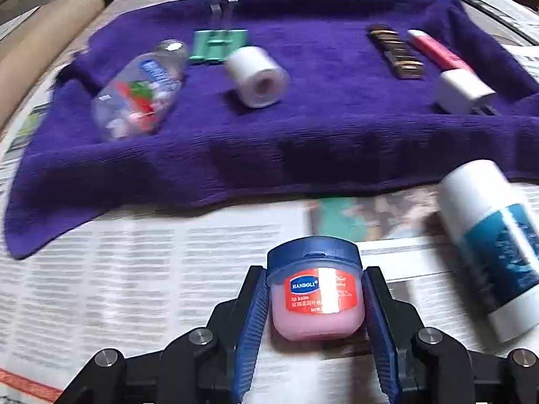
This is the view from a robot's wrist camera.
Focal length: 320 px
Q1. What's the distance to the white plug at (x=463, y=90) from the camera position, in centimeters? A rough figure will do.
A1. 18cm

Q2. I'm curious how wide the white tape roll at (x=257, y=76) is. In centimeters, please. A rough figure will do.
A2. 3cm

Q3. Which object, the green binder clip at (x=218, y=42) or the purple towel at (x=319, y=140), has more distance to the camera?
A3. the green binder clip

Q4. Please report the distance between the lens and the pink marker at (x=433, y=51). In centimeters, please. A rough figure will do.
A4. 23cm

